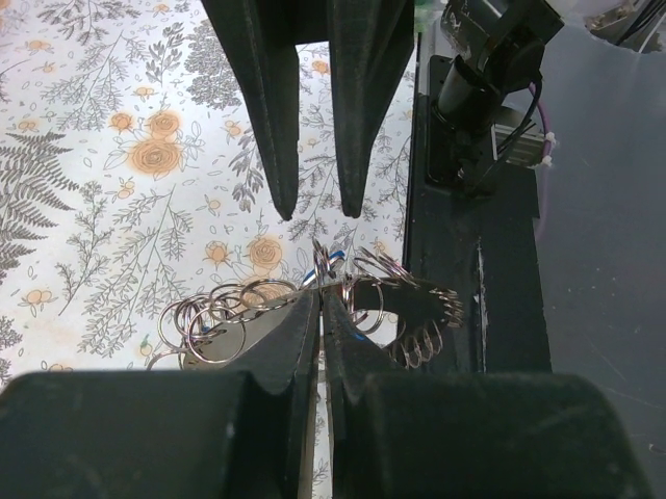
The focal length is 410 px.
Tell me how far into the scene the spot at <42, 135> sits, measured from the camera. I need it in inches.
Answer:
14.4 inches
Camera-to-spot at <127, 79> range, in inches?
Answer:
16.3 inches
Looking at this photo, is the spot at <417, 400> farther from the camera than the spot at <60, 242>? True or false?
Answer:
false
Find out if the spot at <557, 171> is farther than 8.8 inches from the camera
True or false?
Answer:
true
